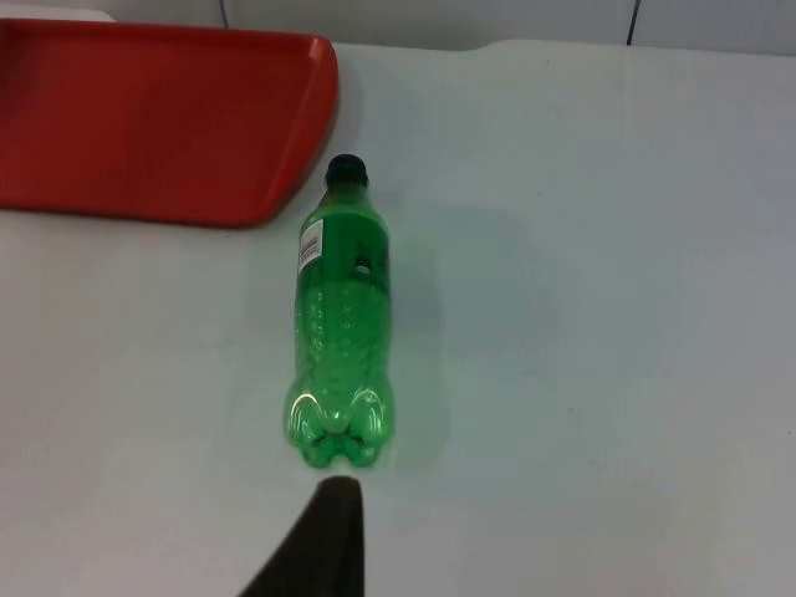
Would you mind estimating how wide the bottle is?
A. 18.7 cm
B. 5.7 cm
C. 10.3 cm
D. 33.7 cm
B
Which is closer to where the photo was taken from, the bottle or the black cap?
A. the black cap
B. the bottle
B
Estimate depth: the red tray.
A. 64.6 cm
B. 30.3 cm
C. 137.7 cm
A
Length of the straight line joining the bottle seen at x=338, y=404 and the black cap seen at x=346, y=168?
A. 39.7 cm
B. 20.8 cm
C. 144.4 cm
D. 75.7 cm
B
